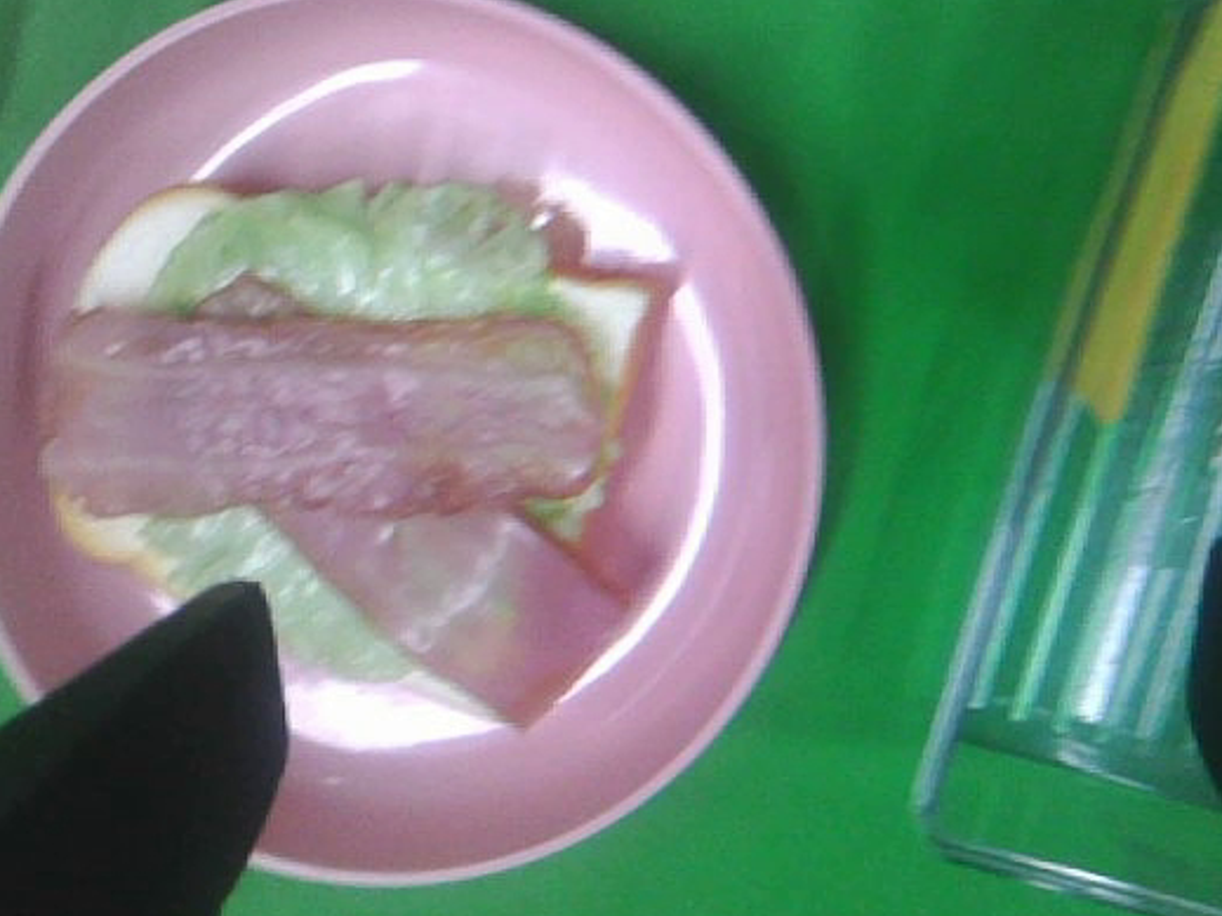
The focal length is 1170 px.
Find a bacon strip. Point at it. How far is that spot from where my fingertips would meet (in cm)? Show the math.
Where the fingertips would meet: at (714, 643), depth ~ 12.0 cm
Bacon strip: at (293, 410), depth ~ 27.2 cm
Forward = object depth - fingertip depth = 27.2 - 12.0 = 15.2 cm
Right of the fingertips ~ -9.7 cm
Down from the fingertips ~ -1.4 cm
Straight-line distance = sqrt(forward**2 + right**2 + down**2) = sqrt(15.2**2 + (-9.7)**2 + (-1.4)**2) = 18.1 cm
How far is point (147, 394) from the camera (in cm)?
27.3
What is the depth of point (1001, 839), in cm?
30.7
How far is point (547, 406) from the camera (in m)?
0.272
